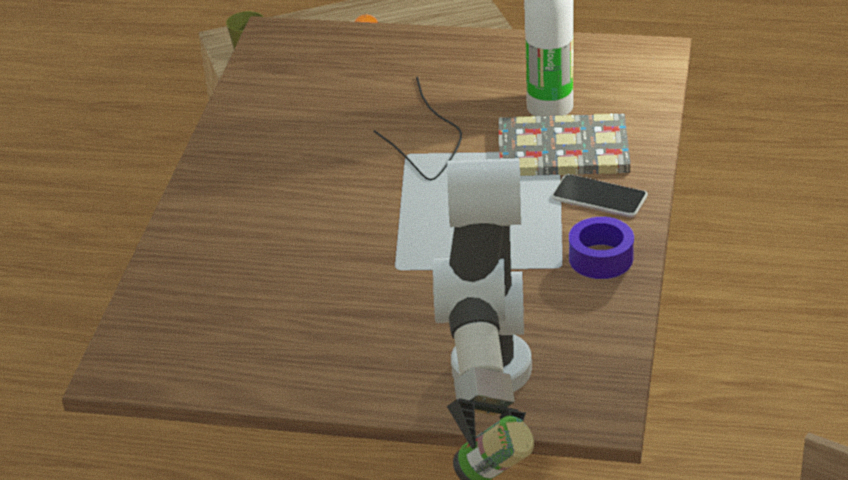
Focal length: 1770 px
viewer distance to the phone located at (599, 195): 3.1 metres
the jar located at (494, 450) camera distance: 2.5 metres
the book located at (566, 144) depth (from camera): 3.2 metres
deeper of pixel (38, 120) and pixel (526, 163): pixel (38, 120)
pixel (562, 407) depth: 2.7 metres
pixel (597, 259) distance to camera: 2.9 metres
